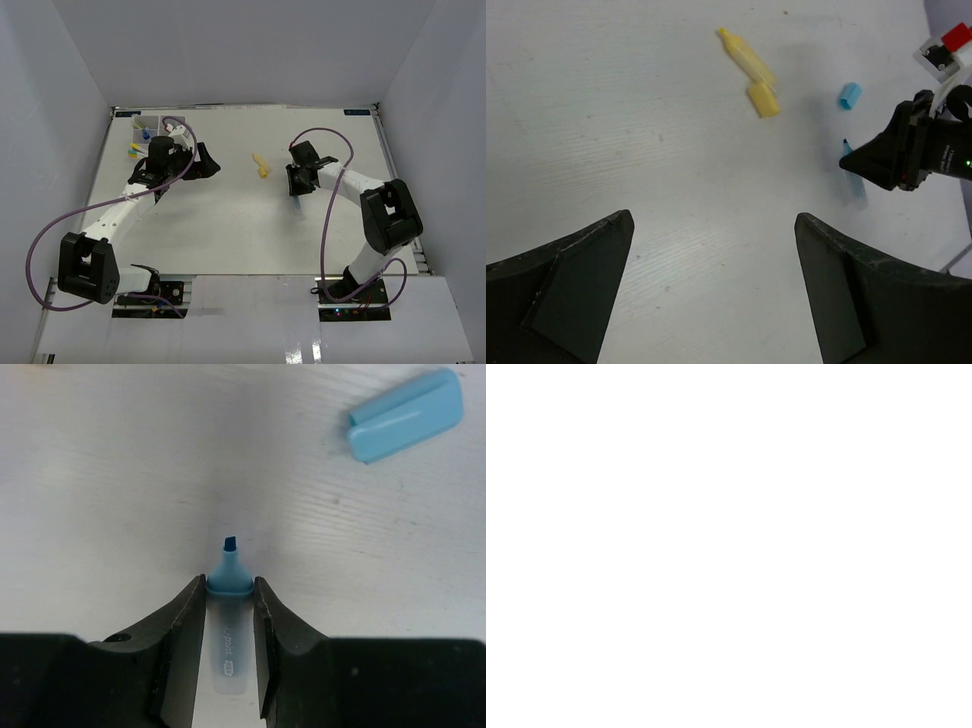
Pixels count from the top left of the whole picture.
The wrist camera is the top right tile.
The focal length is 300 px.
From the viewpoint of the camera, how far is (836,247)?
9.5 centimetres

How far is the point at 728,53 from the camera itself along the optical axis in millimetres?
347

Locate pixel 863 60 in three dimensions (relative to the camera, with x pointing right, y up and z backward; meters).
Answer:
(0.225, 0.201, -0.476)

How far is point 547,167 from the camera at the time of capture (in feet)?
0.824

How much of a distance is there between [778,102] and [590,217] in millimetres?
259

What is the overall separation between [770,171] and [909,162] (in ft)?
0.494

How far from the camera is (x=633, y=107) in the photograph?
11.41 inches

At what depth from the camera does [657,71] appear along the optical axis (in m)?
0.304

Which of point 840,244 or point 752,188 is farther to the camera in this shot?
point 752,188

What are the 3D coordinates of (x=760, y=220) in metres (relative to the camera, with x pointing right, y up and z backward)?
(0.045, -0.044, -0.359)

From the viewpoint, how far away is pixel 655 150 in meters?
0.299

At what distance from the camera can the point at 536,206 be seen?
0.246 meters

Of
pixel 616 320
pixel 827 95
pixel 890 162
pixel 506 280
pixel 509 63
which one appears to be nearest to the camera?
pixel 506 280

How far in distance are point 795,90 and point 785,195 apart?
5.58 inches

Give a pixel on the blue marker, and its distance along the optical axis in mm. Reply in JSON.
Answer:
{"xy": [856, 187], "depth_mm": 444}

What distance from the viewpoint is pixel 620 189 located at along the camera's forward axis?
280 mm

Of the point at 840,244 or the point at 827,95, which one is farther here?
the point at 827,95

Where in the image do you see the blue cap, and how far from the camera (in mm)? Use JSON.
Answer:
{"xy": [849, 95], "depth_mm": 432}

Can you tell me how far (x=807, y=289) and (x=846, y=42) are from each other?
0.450m
